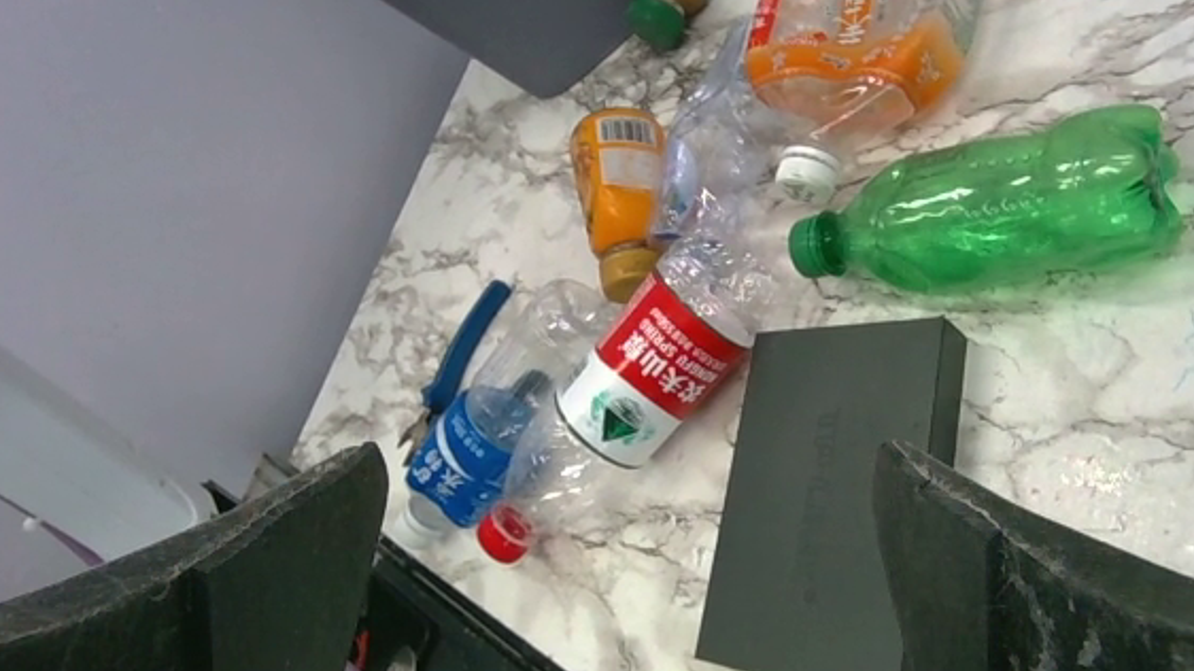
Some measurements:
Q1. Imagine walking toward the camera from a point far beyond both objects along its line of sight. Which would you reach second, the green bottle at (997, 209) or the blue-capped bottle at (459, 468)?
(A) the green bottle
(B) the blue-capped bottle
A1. (A) the green bottle

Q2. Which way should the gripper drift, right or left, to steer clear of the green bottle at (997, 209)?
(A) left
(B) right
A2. (A) left

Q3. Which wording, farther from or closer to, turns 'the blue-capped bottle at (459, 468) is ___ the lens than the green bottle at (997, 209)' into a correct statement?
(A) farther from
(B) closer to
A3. (A) farther from

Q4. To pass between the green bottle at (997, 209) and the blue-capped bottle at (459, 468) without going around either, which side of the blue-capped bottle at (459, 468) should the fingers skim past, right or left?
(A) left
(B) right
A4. (B) right

